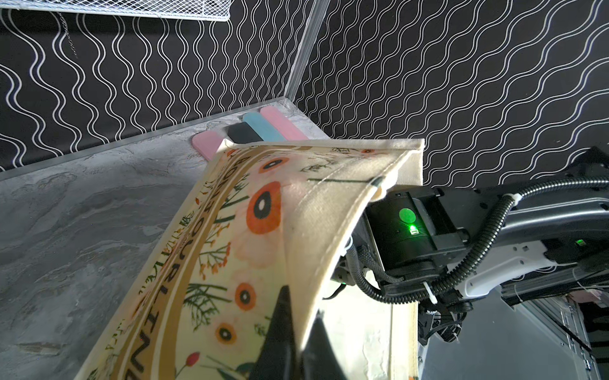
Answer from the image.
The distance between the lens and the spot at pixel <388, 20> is 61.0 cm.
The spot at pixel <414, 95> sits 63.1 cm from the camera.
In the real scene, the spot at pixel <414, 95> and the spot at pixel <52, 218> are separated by 86.8 cm, point to point.
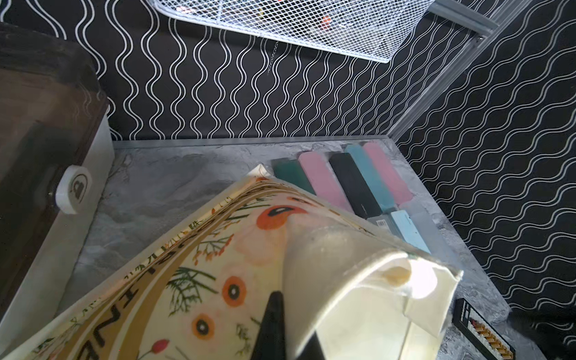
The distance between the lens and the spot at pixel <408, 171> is 80.7 cm.
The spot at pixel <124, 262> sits 36.7 cm from the camera.
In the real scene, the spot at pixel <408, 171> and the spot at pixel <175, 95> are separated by 75.1 cm, point to point.
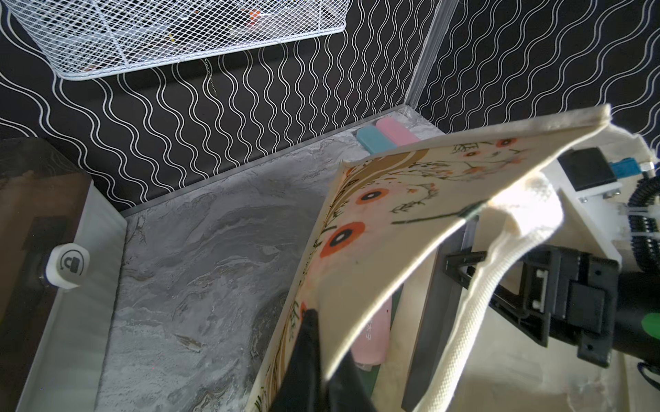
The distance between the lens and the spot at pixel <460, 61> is 67.7 cm.
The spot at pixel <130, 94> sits 39.7 cm from the camera.
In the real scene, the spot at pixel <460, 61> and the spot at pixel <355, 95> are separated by 31.9 cm, point to point.
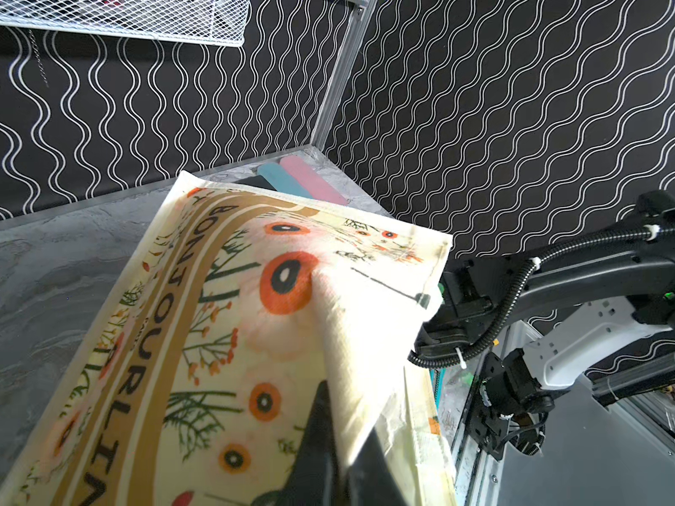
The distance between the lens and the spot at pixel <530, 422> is 47.3 cm.
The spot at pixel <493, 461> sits 48.9 cm from the camera.
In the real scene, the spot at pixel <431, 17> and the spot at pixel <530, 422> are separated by 78.8 cm, point to point.
